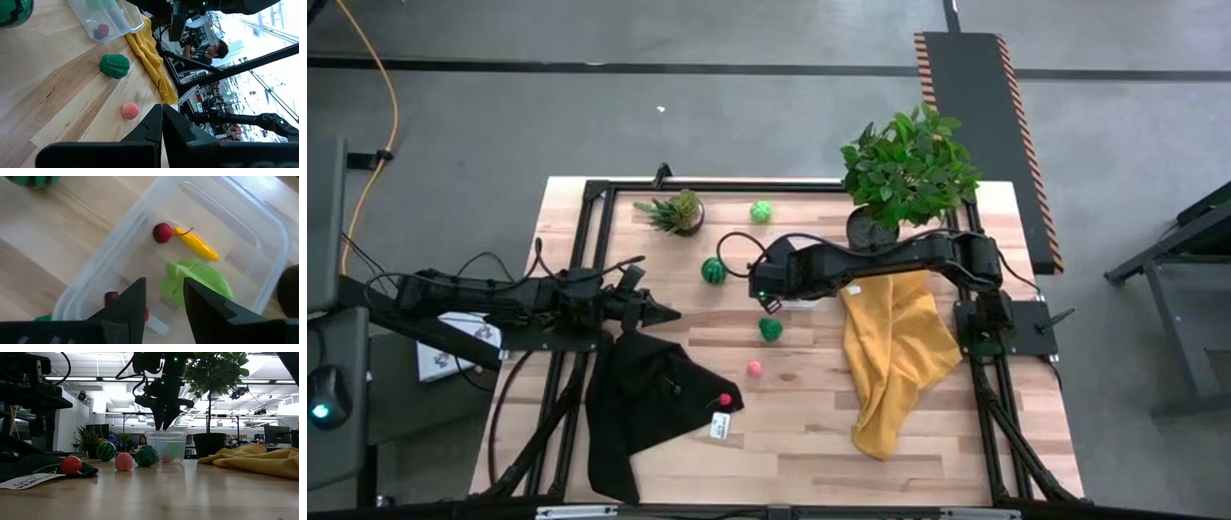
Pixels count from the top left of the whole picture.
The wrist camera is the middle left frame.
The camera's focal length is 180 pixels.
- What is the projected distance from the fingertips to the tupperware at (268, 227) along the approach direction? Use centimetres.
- 14.5 cm
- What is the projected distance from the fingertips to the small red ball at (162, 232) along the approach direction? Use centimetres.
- 9.7 cm
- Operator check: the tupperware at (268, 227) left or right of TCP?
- right
